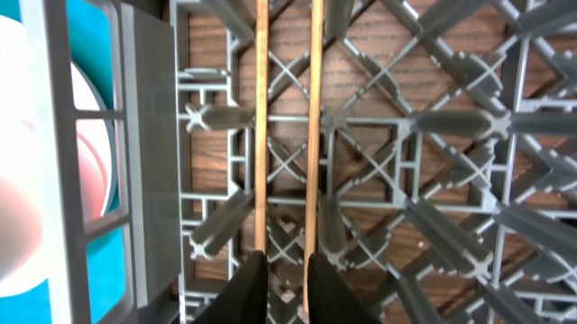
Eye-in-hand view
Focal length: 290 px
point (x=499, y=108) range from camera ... 16.5 cm
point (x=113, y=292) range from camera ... 22.8 cm
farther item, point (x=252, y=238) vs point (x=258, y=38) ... Point (x=252, y=238)
